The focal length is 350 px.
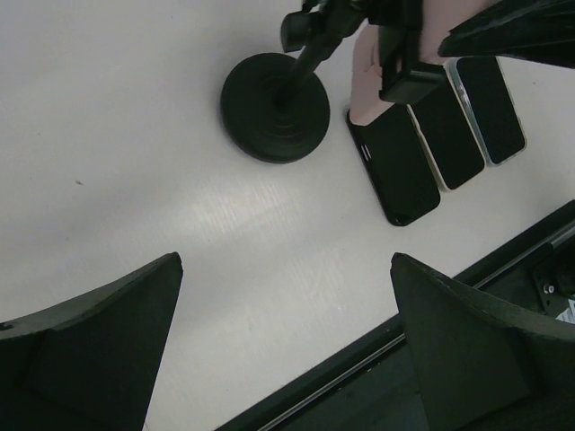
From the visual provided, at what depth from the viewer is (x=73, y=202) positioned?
31.1 cm

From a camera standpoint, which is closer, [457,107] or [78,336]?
[78,336]

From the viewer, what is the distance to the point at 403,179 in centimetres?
41.2

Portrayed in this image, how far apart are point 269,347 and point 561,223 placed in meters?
0.458

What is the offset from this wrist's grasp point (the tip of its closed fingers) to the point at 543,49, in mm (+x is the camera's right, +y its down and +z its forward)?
(114, -93, 5)

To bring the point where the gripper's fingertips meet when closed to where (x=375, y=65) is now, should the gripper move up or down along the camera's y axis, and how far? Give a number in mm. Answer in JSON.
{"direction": "up", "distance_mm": 112}

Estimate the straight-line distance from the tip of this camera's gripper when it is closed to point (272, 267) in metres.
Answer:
0.223

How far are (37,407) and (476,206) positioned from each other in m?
0.492

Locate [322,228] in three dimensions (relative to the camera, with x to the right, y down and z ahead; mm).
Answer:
(36, 8, 388)

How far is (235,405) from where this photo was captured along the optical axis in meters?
0.357

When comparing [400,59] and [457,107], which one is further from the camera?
[457,107]

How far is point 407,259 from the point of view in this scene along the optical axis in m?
0.132

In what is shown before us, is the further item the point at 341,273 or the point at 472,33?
the point at 341,273

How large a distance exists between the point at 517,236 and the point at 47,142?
1.847 feet

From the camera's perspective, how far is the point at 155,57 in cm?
33.4

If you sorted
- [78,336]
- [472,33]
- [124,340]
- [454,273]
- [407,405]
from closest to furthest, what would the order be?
[78,336] → [124,340] → [472,33] → [407,405] → [454,273]

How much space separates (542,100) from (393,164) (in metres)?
0.282

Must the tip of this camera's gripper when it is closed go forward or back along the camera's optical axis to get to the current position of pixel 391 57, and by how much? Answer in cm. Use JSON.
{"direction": "forward", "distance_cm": 4.5}

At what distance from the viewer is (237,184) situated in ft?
1.176

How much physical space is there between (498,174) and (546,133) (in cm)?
11.4

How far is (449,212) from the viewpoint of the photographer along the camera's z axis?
444 millimetres

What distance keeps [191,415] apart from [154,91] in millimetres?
316

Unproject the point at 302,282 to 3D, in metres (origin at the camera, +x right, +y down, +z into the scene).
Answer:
(0.014, 0.066, 0.381)

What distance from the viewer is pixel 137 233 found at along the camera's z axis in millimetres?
328

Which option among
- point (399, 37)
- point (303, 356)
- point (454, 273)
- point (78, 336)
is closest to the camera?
point (78, 336)

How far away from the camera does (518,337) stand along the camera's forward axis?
0.067 m

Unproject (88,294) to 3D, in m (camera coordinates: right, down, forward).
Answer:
(-0.057, 0.021, 0.099)
